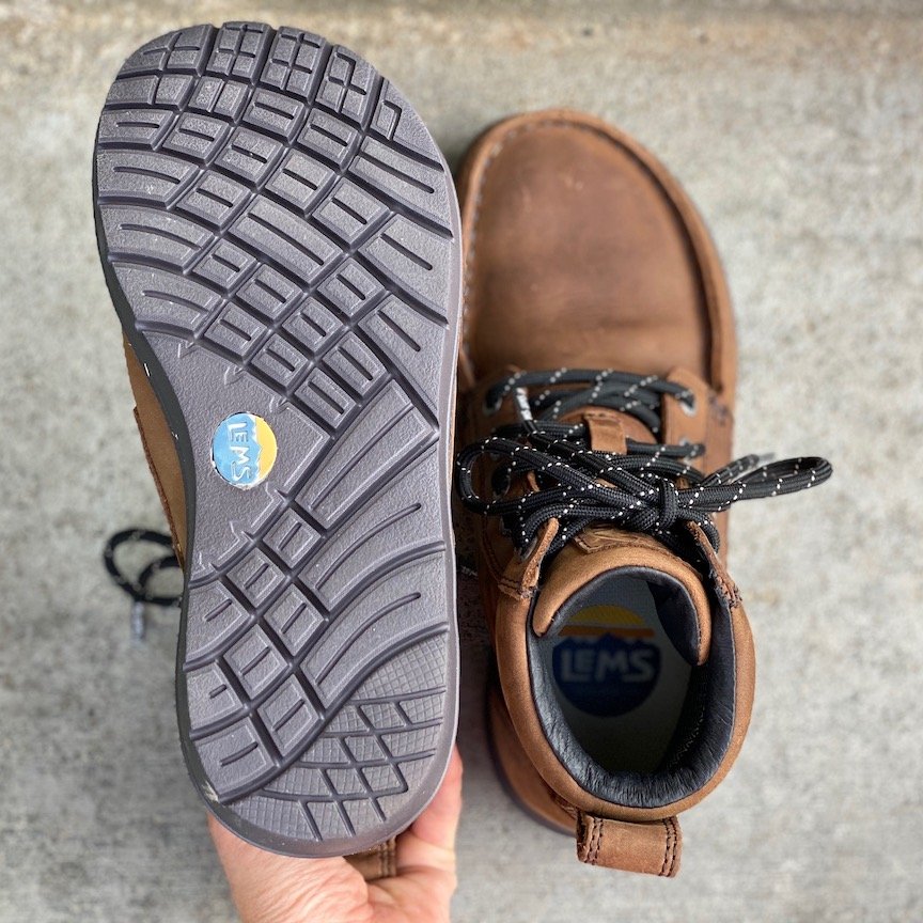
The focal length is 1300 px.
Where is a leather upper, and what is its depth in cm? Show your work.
Pixel: (598, 309)
Edge pixels: (566, 111), (636, 870)
Span in the image = √((636 − 566)² + (870 − 111)²) = 762 px
Actual span ≈ 33.4 cm
Distance = focal length × actual span / span in the image = 1300 × 33.4 / 762 = 57.0 cm
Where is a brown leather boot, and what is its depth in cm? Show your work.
Pixel: (293, 420)
Edge pixels: (248, 22), (370, 875)
Span in the image = √((370 − 248)² + (875 − 22)²) = 862 px
Actual span ≈ 29.6 cm
Distance = focal length × actual span / span in the image = 1300 × 29.6 / 862 = 44.6 cm
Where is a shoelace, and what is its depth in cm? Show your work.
Pixel: (609, 474)
Edge pixels: (465, 449), (824, 481)
Span in the image = √((824 − 465)² + (481 − 449)²) = 360 px
Actual span ≈ 13.4 cm
Distance = focal length × actual span / span in the image = 1300 × 13.4 / 360 = 48.4 cm
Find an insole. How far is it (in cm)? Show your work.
Pixel: (618, 676)
Edge pixels: (605, 582), (632, 770)
Span in the image = √((632 − 605)² + (770 − 582)²) = 190 px
Actual span ≈ 7.2 cm
Distance = focal length × actual span / span in the image = 1300 × 7.2 / 190 = 49.3 cm
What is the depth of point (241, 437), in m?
0.445
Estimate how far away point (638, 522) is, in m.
0.457
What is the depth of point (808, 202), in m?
0.605
